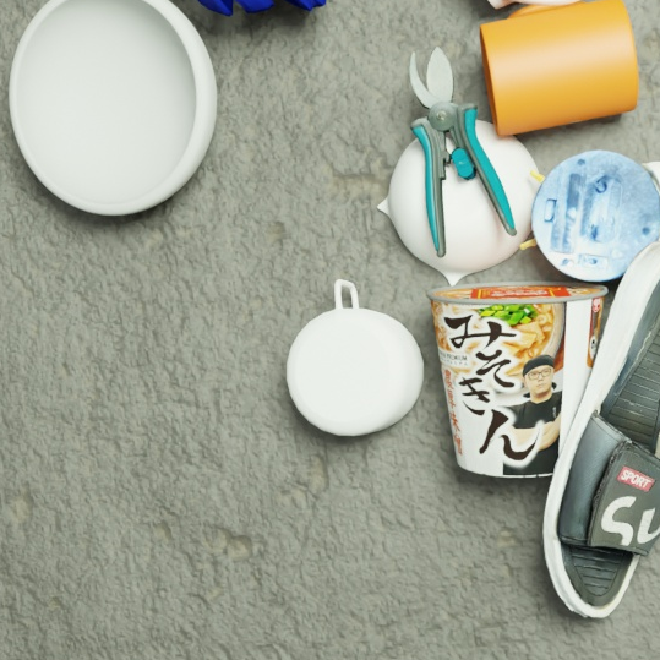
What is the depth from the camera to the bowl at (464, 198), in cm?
82.1
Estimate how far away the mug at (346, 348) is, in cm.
83.5
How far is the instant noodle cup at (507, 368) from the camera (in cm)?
78.2
